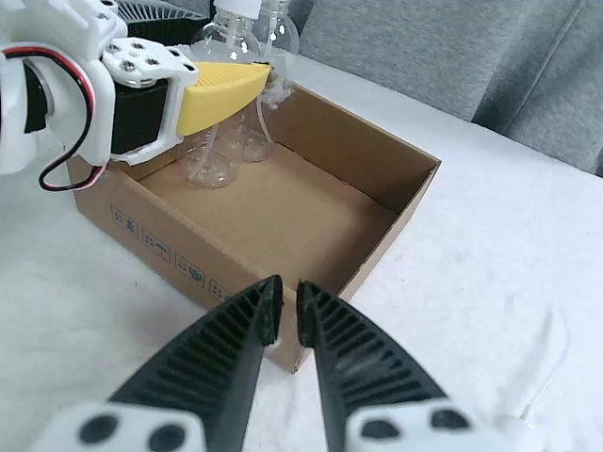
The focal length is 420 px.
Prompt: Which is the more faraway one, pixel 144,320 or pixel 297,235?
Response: Pixel 297,235

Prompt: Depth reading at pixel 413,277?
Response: Around 0.296 m

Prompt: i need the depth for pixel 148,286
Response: Around 0.238 m

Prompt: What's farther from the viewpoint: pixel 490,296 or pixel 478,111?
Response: Pixel 478,111

